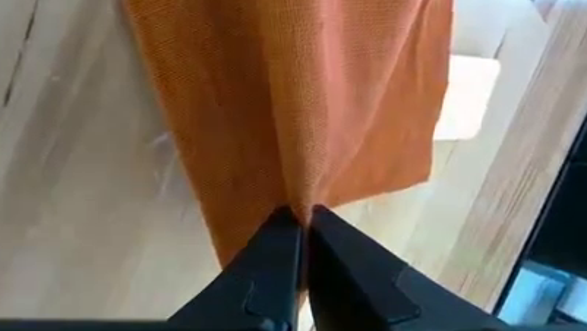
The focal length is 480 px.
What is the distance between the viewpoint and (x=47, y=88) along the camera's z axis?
95mm

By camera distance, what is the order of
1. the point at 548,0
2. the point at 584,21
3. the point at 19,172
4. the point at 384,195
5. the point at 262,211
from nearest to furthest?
the point at 19,172 → the point at 262,211 → the point at 384,195 → the point at 548,0 → the point at 584,21

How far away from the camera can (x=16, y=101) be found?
0.301 feet

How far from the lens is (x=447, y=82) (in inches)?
7.17

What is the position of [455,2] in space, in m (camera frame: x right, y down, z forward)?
(0.060, -0.061, 0.179)

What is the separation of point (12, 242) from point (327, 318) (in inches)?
2.85

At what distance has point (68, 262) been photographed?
0.113 meters

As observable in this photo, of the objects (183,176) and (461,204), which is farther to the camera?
(461,204)

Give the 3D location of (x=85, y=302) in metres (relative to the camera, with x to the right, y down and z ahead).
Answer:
(-0.055, 0.036, 0.121)

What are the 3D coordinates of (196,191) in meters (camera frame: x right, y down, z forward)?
(-0.025, 0.007, 0.122)

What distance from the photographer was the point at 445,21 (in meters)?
0.170

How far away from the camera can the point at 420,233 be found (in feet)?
0.751

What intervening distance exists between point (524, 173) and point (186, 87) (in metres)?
0.236

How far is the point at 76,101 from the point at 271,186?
52 millimetres

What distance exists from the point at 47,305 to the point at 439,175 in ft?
0.548

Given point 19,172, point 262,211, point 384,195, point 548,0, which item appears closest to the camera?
point 19,172

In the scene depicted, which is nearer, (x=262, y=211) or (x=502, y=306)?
(x=262, y=211)

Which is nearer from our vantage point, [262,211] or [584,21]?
[262,211]

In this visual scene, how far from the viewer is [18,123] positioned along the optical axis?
9.3 cm

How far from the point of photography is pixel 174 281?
0.139 meters

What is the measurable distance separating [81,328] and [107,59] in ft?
0.263

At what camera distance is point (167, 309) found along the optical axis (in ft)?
0.463

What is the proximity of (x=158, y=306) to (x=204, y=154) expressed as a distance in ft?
0.167
